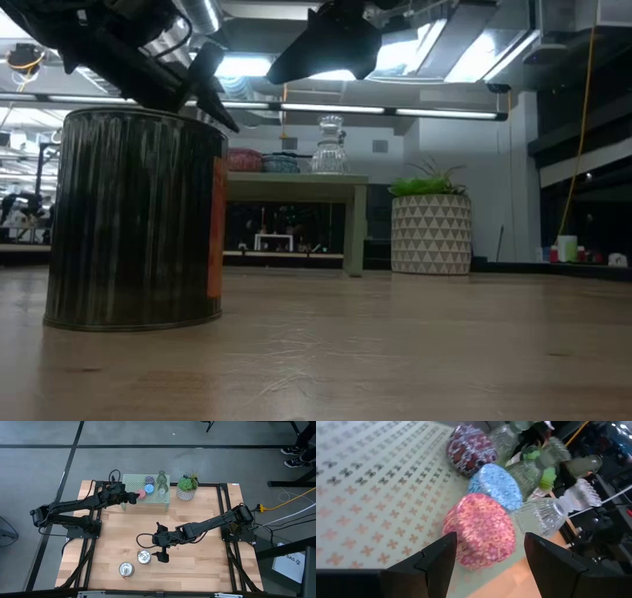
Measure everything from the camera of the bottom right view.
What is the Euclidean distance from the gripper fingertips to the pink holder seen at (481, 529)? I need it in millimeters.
20 mm
